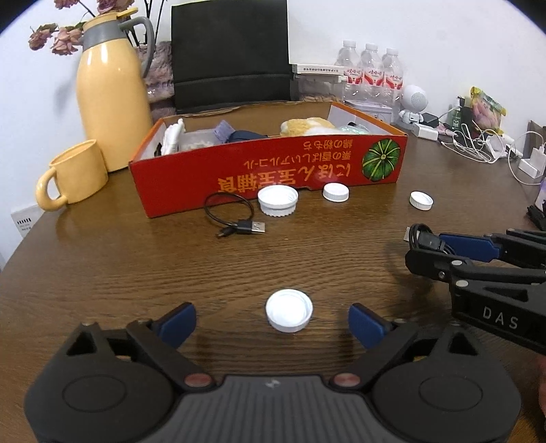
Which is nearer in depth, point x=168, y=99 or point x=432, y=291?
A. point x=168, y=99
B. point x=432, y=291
B
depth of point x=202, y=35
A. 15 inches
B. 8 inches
A
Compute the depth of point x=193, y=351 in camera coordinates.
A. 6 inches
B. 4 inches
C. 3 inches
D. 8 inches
A
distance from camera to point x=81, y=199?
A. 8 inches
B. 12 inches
B
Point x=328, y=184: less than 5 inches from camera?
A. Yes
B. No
B
